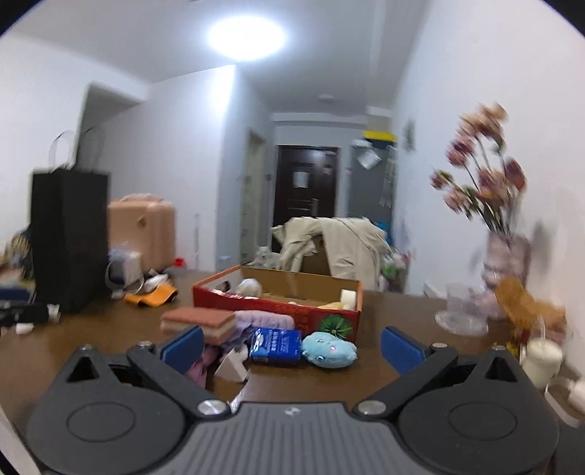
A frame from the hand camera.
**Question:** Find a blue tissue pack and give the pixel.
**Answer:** (276, 345)

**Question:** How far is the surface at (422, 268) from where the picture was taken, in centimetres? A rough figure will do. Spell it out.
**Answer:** one hundred seventy-one centimetres

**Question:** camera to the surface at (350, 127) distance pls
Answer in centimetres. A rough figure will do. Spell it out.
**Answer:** four hundred forty-five centimetres

